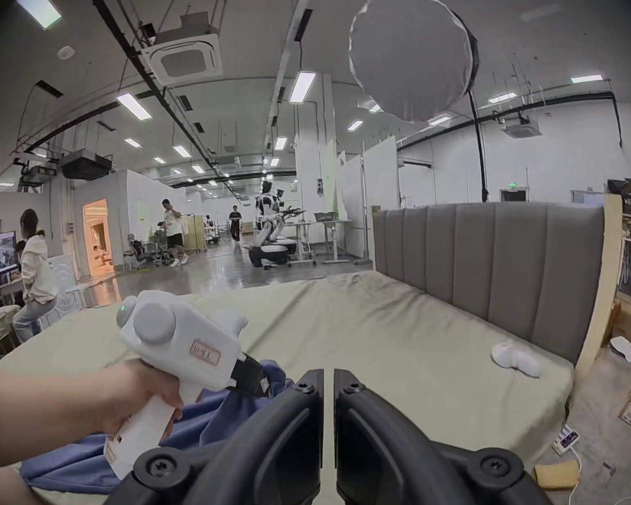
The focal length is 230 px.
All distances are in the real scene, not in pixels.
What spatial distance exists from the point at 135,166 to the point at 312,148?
711.7 centimetres

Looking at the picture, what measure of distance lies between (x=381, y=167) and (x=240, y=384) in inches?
126.08

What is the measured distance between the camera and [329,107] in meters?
6.08

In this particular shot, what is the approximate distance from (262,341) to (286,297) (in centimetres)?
37.7

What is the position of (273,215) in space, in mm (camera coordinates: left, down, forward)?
(756, -673, 4168)

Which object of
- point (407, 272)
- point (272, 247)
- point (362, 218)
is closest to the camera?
point (407, 272)

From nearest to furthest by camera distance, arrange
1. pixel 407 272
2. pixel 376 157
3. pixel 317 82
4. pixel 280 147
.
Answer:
pixel 407 272
pixel 376 157
pixel 317 82
pixel 280 147

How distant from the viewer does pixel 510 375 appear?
320mm

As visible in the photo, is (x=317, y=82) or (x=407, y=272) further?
(x=317, y=82)

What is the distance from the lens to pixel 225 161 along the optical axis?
8.24 metres

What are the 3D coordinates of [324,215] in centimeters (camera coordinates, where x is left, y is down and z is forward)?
(-15.2, -64.0, 401.5)

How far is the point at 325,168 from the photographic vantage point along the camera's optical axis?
444.6 cm

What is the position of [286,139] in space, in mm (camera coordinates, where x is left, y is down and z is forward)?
(986, -3725, 7098)

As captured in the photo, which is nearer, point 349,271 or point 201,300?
point 201,300

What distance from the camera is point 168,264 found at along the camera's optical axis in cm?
578.3

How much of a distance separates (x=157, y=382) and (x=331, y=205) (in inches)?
163.91

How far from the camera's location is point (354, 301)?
86.3 centimetres

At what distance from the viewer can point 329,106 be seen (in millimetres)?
6076

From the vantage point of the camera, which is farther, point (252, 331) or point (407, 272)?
point (407, 272)

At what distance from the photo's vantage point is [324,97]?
600.5 cm

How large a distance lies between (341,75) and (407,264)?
288.72 inches

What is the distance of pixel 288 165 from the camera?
330.45 inches

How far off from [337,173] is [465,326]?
12.263 ft
